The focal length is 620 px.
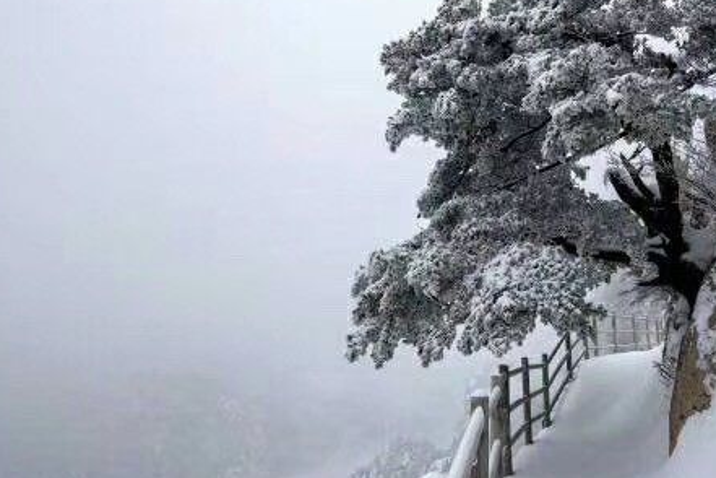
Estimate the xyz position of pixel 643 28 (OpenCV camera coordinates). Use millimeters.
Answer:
(3963, -2892, 7785)

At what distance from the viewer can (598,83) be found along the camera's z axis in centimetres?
681

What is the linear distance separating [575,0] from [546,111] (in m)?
1.61

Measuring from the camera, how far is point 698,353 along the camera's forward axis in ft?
25.5

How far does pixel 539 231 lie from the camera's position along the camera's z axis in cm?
822

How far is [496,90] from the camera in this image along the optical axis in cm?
817

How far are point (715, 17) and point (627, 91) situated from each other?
2694 millimetres

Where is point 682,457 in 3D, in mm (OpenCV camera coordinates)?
(3896, 2594, 7115)

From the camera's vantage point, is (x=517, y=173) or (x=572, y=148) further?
(x=517, y=173)

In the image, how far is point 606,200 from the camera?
8.99 m

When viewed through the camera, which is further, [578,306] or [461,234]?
[461,234]

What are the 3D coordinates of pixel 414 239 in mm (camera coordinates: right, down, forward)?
(891, -6, 8970)

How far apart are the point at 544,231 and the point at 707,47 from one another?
12.4 ft

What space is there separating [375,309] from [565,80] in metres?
4.23

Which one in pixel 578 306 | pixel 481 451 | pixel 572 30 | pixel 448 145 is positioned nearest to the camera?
pixel 481 451

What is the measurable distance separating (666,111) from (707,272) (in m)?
3.58

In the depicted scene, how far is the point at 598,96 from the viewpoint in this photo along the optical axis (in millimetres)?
6563

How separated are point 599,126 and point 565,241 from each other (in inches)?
87.9

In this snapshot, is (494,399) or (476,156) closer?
(494,399)

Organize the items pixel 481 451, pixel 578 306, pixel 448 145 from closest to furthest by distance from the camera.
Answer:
pixel 481 451, pixel 578 306, pixel 448 145

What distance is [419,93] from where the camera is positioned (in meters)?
8.75

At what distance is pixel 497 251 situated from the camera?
7.82m

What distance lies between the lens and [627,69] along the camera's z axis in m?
7.32
